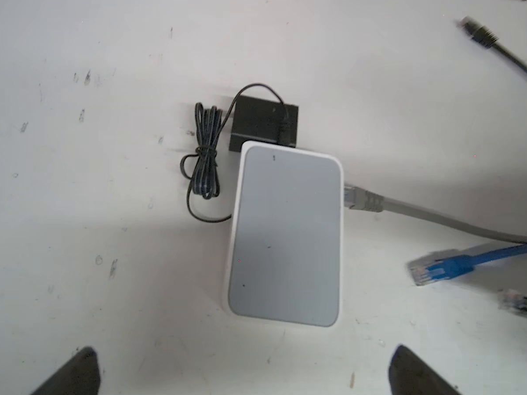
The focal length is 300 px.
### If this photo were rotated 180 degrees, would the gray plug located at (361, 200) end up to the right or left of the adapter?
left

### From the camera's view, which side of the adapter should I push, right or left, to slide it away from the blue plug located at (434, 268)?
right

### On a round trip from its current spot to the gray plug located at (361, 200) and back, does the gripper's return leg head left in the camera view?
yes

